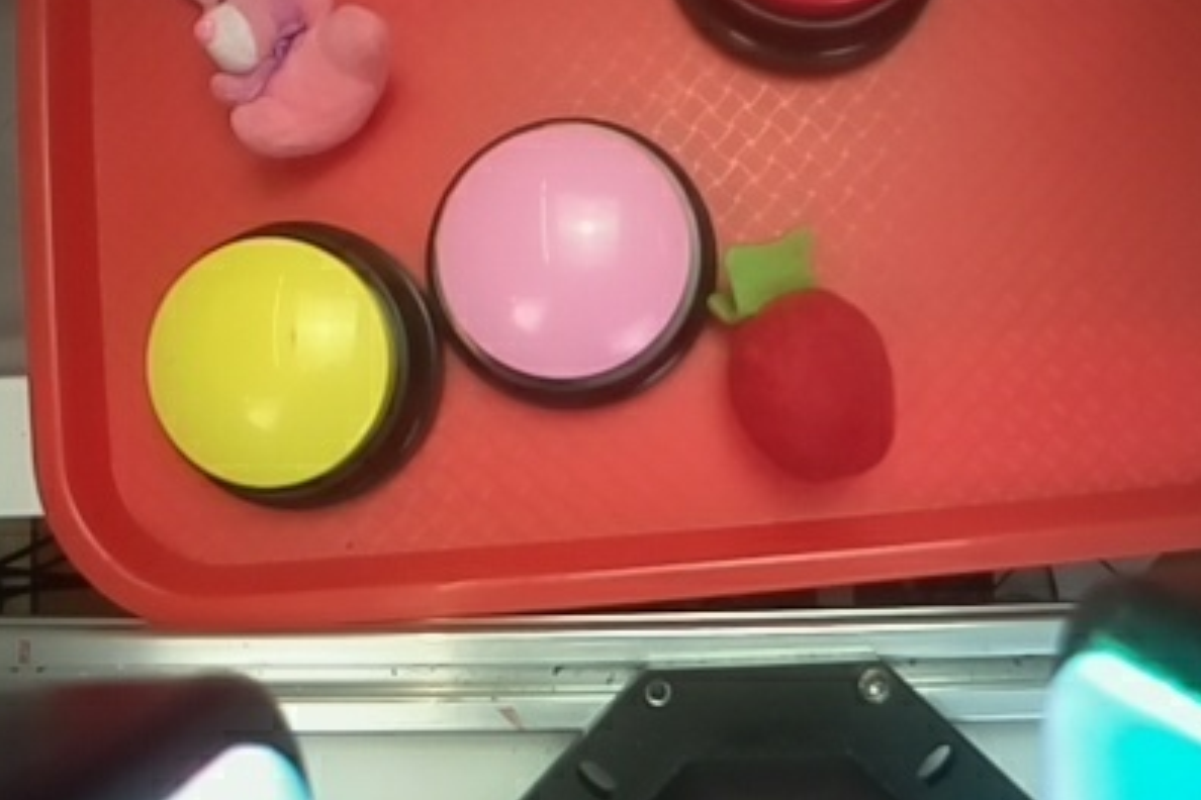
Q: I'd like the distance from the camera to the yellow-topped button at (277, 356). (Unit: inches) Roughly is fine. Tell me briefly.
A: From where the picture was taken, the yellow-topped button at (277, 356) is about 11 inches away.
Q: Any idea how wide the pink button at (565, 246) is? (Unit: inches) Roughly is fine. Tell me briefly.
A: The width of the pink button at (565, 246) is 3 inches.
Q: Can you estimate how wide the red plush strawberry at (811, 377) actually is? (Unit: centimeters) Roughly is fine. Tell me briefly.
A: To grasp the red plush strawberry at (811, 377), the gripper must open about 5 centimeters.
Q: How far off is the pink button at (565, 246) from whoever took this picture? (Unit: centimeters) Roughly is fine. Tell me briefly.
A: The z-distance from the camera to the pink button at (565, 246) is 28 centimeters.
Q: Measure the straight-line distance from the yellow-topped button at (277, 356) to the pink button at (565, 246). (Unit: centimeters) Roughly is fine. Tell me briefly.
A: From the yellow-topped button at (277, 356) to the pink button at (565, 246) it is 9 centimeters.
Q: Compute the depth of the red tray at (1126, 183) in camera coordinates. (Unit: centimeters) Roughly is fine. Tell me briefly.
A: The red tray at (1126, 183) lies at roughly 32 centimeters from the camera.
